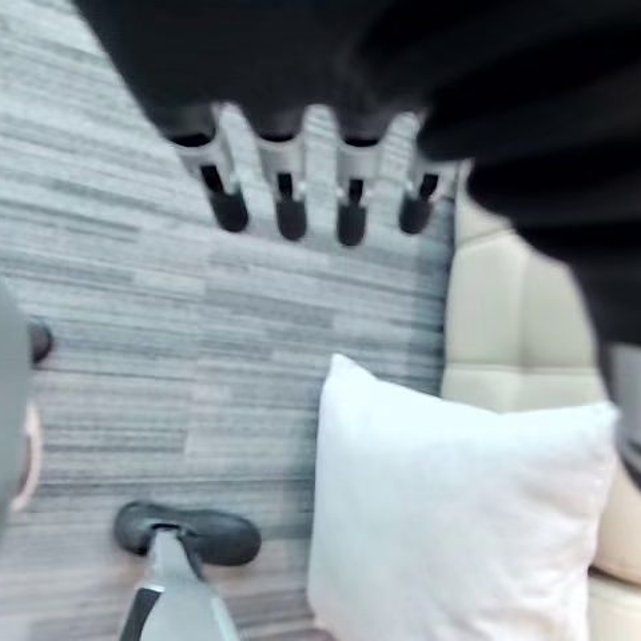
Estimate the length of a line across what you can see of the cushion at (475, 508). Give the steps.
Physical size ≈ 33.5 cm
Edges: (316, 496), (597, 518)
Size in pixels = √((597 − 316)² + (518 − 496)²) = 282 px
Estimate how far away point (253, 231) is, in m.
0.604
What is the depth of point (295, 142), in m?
0.154
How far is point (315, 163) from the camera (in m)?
0.646
